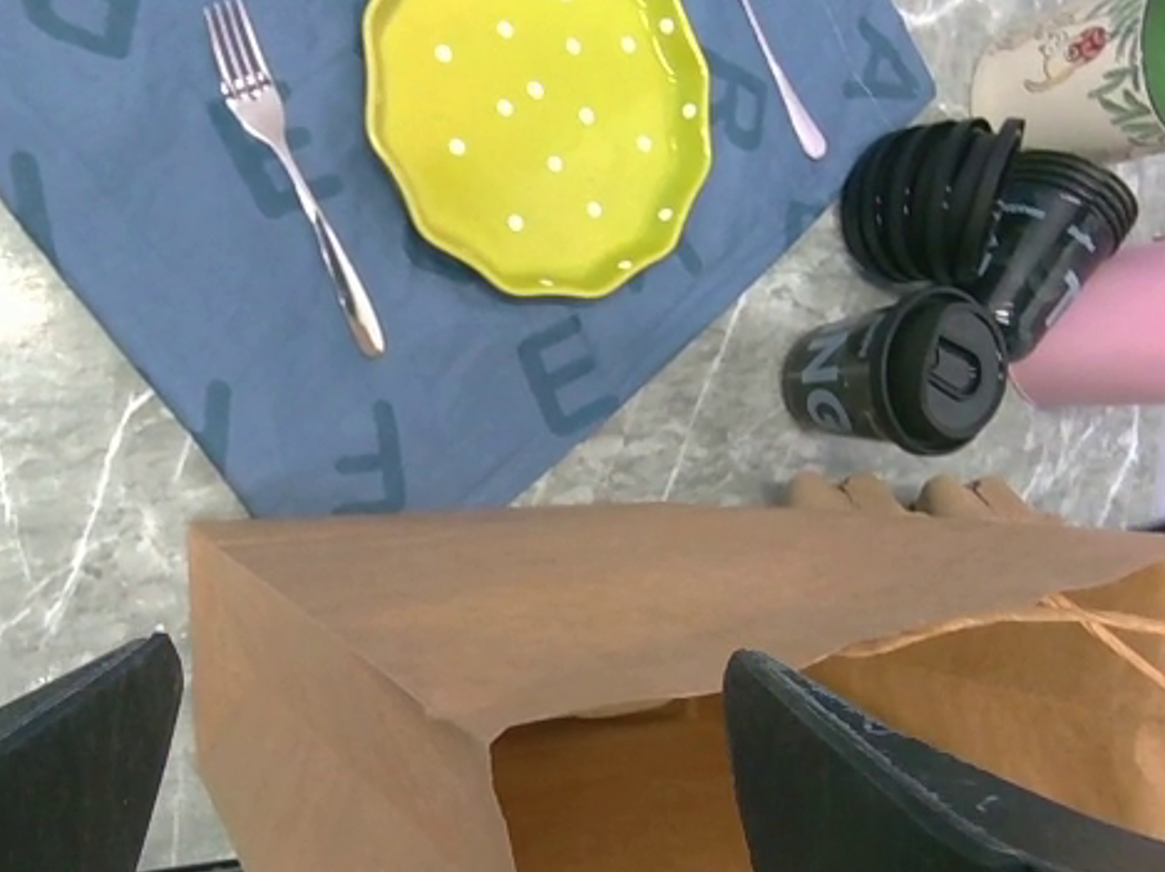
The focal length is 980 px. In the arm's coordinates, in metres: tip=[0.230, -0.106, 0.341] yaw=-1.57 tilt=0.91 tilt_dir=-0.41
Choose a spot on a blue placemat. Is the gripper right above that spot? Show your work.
Blue placemat: at (60, 58)
Going straight down, the gripper lands at: (152, 535)
Error right in the picture ≈ -0.036 m
Error up in the picture ≈ 0.202 m
Picture right, in the arm's axes = (cos(yaw), sin(yaw)) = (cos(-1.57), sin(-1.57)) = (0.001, -1.000)
Picture up, in the arm's axes = (-sin(yaw), cos(yaw)) = (1.000, 0.001)
Move = error right × picture right + error up × picture up = -0.036 × (0.001, -1.000) + 0.202 × (1.000, 0.001) = (0.202, 0.036) m
New position = tip + move = (0.230, -0.106) + (0.202, 0.036) = (0.432, -0.070) m
Length of the move = √(0.202² + 0.036²) = 0.205 m
Lined up (within 0.02 m)? 0.205 ≥ 0.02, so no
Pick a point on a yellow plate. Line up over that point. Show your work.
Yellow plate: at (535, 70)
Going straight down, the gripper lands at: (152, 535)
Error right in the picture ≈ 0.186 m
Error up in the picture ≈ 0.233 m
Picture right, in the arm's axes = (cos(yaw), sin(yaw)) = (cos(-1.57), sin(-1.57)) = (0.001, -1.000)
Picture up, in the arm's axes = (-sin(yaw), cos(yaw)) = (1.000, 0.001)
Move = error right × picture right + error up × picture up = 0.186 × (0.001, -1.000) + 0.233 × (1.000, 0.001) = (0.233, -0.186) m
New position = tip + move = (0.230, -0.106) + (0.233, -0.186) = (0.463, -0.292) m
Length of the move = √(0.233² + (-0.186)²) = 0.298 m
Lined up to begin with (within 0.02 m)? 0.298 ≥ 0.02, so no
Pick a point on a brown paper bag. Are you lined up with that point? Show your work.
Brown paper bag: at (470, 858)
Going straight down, the gripper lands at: (152, 535)
Error right in the picture ≈ 0.020 m
Error up in the picture ≈ -0.046 m
Picture right, in the arm's axes = (cos(yaw), sin(yaw)) = (cos(-1.57), sin(-1.57)) = (0.001, -1.000)
Picture up, in the arm's axes = (-sin(yaw), cos(yaw)) = (1.000, 0.001)
Move = error right × picture right + error up × picture up = 0.020 × (0.001, -1.000) + (-0.046) × (1.000, 0.001) = (-0.046, -0.020) m
New position = tip + move = (0.230, -0.106) + (-0.046, -0.020) = (0.184, -0.126) m
Length of the move = √((-0.046)² + (-0.020)²) = 0.050 m
Lined up (within 0.02 m)? 0.050 ≥ 0.02, so no
